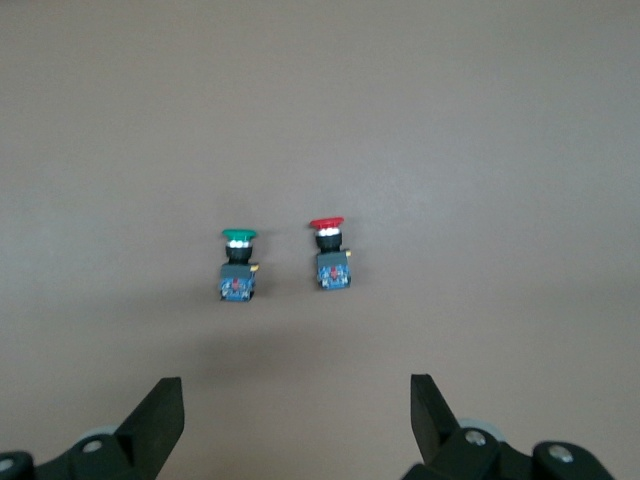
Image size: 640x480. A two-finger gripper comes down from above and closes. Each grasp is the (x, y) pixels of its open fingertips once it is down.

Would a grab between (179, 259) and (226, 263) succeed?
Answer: No

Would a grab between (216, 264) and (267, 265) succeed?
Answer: Yes

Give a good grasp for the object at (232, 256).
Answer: [[216, 263], [267, 264]]

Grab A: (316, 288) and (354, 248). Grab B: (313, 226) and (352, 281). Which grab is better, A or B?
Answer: A

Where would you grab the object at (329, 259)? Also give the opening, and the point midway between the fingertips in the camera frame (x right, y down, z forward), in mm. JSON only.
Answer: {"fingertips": [[307, 255], [357, 249]], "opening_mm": 57, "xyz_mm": [12, 12, 442]}

